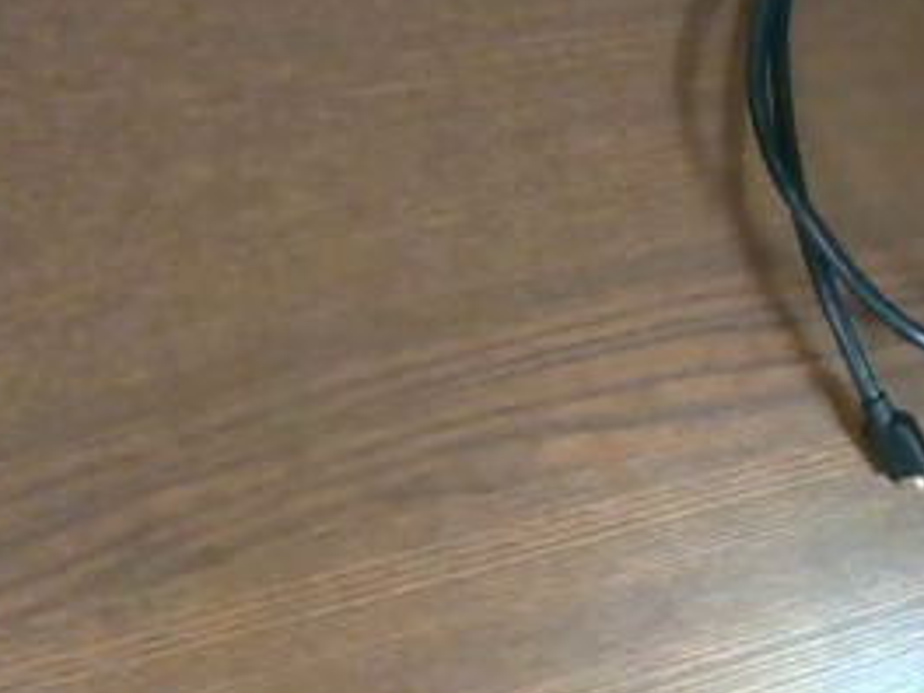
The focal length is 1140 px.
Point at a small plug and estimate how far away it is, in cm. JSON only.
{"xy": [901, 453], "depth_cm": 33.5}
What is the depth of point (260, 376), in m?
0.284
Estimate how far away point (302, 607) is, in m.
0.286
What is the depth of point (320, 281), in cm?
28.9
